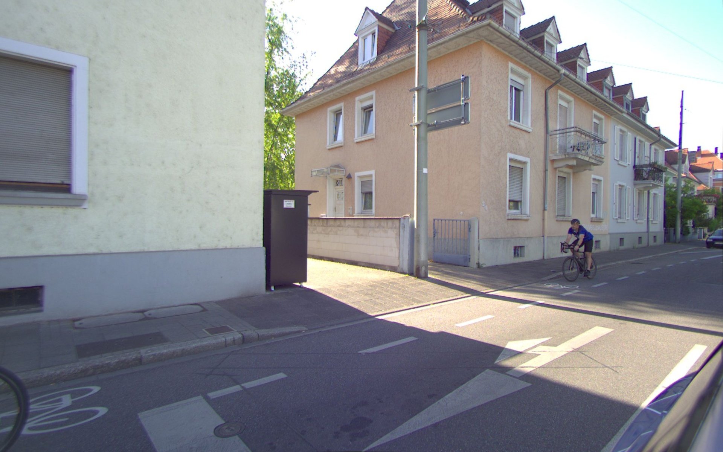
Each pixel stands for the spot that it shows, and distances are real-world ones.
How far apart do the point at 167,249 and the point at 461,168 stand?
378 inches

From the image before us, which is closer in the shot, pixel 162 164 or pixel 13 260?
pixel 13 260

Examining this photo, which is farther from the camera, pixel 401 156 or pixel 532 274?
pixel 401 156

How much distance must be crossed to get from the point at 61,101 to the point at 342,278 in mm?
6093

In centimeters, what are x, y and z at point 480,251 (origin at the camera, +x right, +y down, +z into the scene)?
(400, 92, 1206)

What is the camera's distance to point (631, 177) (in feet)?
73.9

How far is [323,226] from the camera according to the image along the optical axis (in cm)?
1294

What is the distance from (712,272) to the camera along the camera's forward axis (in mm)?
12094

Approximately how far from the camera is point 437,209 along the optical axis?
1348 cm

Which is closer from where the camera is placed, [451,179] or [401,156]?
[451,179]

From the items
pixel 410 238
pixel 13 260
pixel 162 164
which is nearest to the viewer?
pixel 13 260

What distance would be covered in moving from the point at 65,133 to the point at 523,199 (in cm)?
1390

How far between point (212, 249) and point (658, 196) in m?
32.5

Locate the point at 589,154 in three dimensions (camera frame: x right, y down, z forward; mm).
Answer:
(9560, -2637, 15364)

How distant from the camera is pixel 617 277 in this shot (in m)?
10.7

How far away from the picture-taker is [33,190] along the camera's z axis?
16.9 ft

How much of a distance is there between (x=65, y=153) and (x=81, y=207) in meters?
0.78

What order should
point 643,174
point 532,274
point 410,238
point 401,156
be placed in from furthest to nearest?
point 643,174
point 401,156
point 532,274
point 410,238

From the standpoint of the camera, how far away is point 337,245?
12288 millimetres

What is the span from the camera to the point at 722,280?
10291mm

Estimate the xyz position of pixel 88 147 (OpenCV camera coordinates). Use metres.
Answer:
(-3.90, -1.04, 5.44)

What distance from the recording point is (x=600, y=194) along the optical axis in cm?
1977

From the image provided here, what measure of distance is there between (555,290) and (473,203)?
14.4 feet
